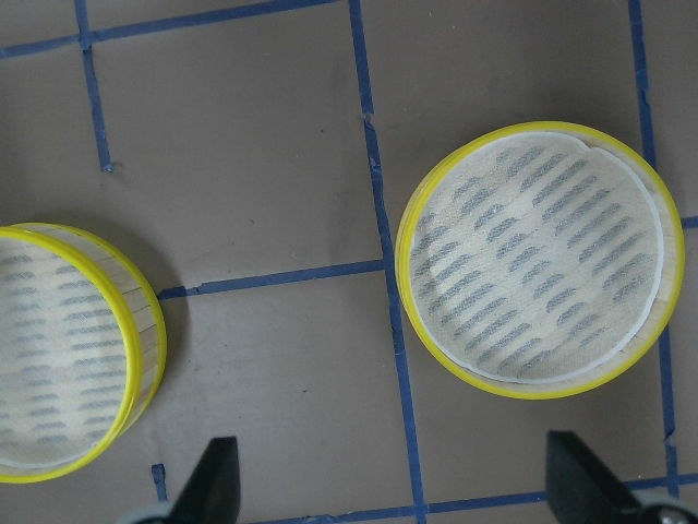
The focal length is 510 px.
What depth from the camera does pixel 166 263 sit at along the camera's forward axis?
1.548 ft

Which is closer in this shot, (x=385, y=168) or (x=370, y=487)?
(x=385, y=168)

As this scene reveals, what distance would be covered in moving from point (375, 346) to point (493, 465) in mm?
160

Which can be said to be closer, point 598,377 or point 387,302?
point 598,377

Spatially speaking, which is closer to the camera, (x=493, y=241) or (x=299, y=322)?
(x=493, y=241)

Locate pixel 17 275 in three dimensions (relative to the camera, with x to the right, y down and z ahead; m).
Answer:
(-0.297, 0.012, 0.450)

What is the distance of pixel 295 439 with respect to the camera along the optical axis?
1.589 ft

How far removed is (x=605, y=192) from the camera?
42.2 centimetres

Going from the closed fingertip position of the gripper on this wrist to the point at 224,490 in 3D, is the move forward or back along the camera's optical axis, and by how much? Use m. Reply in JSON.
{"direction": "back", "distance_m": 0.031}

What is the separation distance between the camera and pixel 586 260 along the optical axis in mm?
432

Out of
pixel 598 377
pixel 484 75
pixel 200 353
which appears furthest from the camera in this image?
pixel 200 353

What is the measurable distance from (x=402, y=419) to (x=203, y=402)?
0.19 m

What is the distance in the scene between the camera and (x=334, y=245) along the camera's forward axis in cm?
46.4

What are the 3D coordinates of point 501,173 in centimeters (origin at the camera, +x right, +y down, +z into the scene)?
(12.6, -7.5, 42.5)

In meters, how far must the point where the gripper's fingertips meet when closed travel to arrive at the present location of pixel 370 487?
0.36

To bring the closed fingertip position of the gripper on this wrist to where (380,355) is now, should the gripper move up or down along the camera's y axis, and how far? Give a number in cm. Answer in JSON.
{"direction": "down", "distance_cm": 2.9}

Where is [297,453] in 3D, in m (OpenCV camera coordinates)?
(-0.052, 0.183, 0.486)

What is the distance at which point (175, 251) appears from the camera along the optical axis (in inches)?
18.52

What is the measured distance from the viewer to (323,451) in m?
0.48

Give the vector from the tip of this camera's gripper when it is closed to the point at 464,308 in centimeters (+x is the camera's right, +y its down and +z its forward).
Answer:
(8.6, -1.8, 28.0)

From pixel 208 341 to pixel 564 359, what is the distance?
1.054 ft

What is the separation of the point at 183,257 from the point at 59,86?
190 millimetres

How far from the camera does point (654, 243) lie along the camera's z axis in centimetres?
41.8

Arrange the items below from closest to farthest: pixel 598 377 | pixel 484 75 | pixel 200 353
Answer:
pixel 598 377 < pixel 484 75 < pixel 200 353

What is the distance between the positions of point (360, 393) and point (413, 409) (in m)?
0.05

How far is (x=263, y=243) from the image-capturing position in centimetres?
46.7

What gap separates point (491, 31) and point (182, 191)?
12.14 inches
